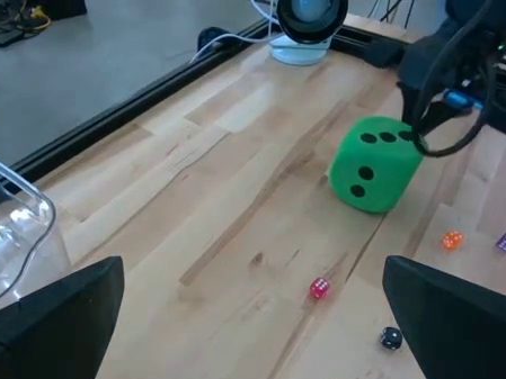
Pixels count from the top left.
### How far should the jaws open to grab the green die @ <379, 159>?
0.076 m

### What distance is there between the orange die @ <453, 236> and the green die @ <379, 159>?
0.118 m

